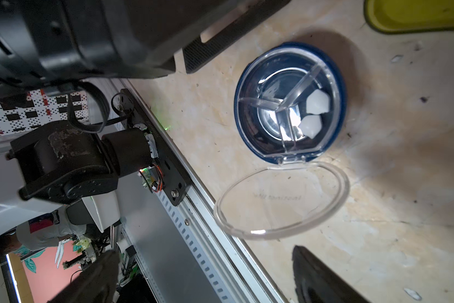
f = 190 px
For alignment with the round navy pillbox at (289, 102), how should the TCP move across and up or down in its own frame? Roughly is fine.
Right: 5 centimeters, up: 6 centimeters.
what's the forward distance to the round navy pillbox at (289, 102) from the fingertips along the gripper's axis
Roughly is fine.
6 centimeters.
